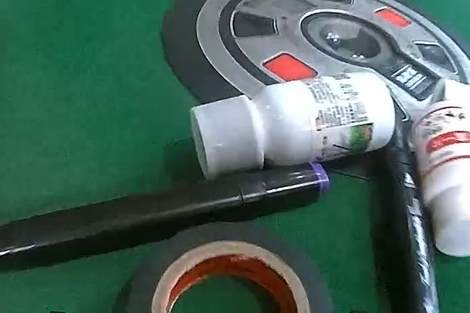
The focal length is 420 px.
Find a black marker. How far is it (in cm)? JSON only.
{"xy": [116, 224], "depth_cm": 14.1}
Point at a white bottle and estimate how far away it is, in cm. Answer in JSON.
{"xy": [327, 116], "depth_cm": 14.9}
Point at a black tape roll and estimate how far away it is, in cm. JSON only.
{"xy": [218, 248], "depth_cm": 13.0}
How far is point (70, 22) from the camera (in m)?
0.24
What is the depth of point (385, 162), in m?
0.17
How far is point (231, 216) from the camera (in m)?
0.15
